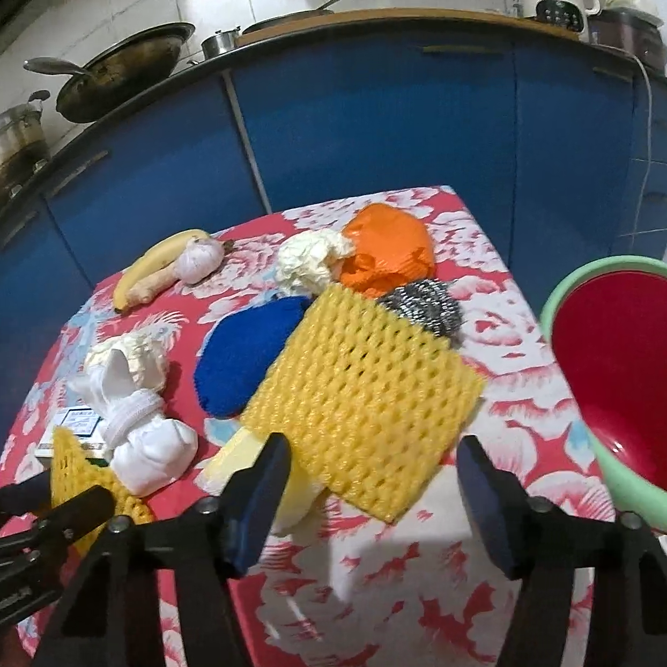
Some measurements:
With respect to the yellow banana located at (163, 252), the yellow sponge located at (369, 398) is positioned to the right in the frame.
To reach the yellow banana, the red floral cloth located at (354, 603) would have to move horizontally in the image, toward the left.
The red floral cloth located at (354, 603) is the target; the vertical direction the yellow sponge needs to travel in the image is down.
Toward the red floral cloth located at (354, 603), the yellow banana must move in the image in this vertical direction: down.
toward the yellow banana, the camera-relative depth direction for the yellow sponge: farther
Relative to the red floral cloth located at (354, 603), the yellow banana in camera depth is farther.
